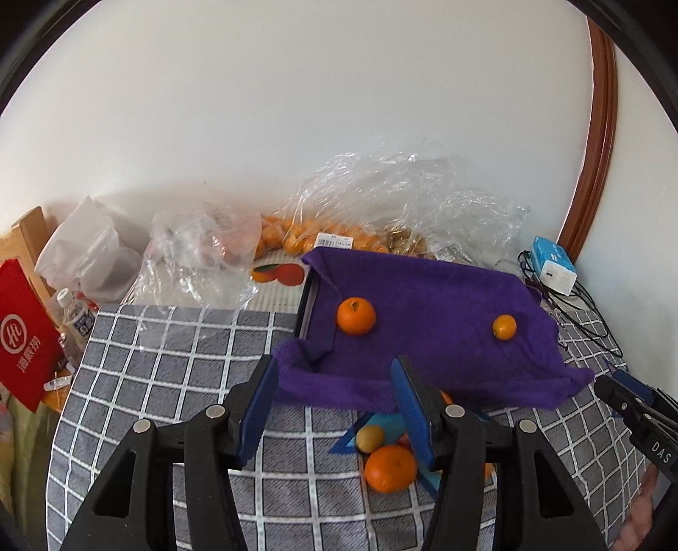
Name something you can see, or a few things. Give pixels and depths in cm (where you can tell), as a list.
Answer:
- purple cloth (423,314): 31.8 cm
- tangerine (356,315): 26.6 cm
- smaller orange fruit (504,326): 27.8 cm
- red packet (21,330)

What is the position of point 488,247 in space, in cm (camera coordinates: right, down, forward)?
(29.2, -8.9, 42.9)

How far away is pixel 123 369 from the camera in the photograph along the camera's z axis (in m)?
0.211

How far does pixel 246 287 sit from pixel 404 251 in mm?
241

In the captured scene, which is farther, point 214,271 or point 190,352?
point 214,271

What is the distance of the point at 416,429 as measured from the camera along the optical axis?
7.4 cm

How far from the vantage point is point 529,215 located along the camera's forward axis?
470 millimetres

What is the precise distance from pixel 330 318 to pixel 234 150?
33.6cm

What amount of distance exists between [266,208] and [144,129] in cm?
31.4

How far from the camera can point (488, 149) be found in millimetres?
385

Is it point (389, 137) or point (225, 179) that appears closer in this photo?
point (389, 137)

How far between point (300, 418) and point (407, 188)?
1.238ft

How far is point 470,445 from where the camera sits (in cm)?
5.6

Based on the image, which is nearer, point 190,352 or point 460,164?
point 190,352

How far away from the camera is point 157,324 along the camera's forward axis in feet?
0.844

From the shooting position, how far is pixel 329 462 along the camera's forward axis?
7.21 inches

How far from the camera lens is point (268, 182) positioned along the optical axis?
423 mm

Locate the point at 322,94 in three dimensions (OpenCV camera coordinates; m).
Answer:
(-0.021, -0.325, 0.332)
